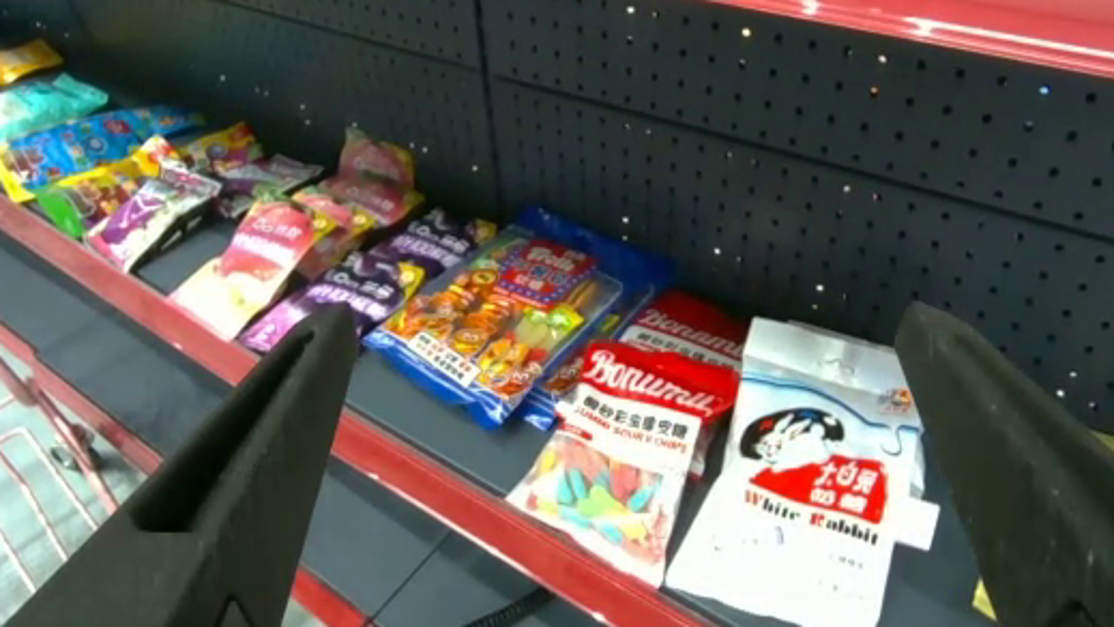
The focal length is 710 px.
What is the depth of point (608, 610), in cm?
50.1
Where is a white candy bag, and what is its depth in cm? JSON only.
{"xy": [812, 505], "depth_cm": 47.8}
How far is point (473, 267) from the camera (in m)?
0.681
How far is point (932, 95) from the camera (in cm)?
47.7
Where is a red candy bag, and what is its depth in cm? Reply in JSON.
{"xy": [602, 484], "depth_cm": 51.3}
